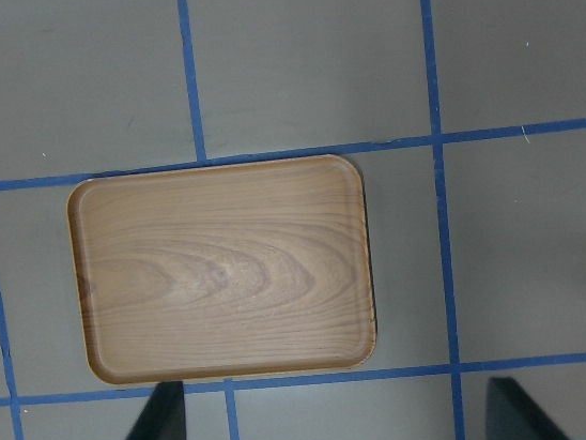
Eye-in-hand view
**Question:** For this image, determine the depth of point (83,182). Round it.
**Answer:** 52 cm

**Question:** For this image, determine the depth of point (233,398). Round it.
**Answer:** 54 cm

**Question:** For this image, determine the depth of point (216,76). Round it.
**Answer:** 51 cm

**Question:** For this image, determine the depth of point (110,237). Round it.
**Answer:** 53 cm

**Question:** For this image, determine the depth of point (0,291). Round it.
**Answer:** 54 cm

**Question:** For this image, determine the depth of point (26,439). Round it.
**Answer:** 56 cm

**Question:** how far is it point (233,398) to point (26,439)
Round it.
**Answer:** 24 cm

